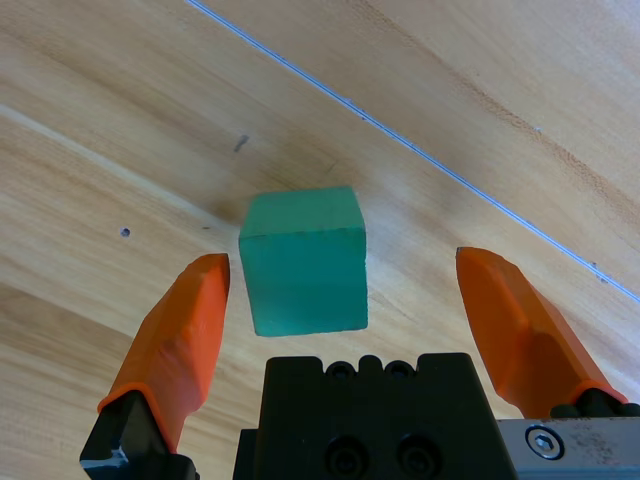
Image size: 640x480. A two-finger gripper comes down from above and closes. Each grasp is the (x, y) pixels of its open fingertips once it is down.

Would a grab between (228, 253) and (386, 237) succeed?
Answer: Yes

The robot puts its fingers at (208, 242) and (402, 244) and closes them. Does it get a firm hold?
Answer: Yes

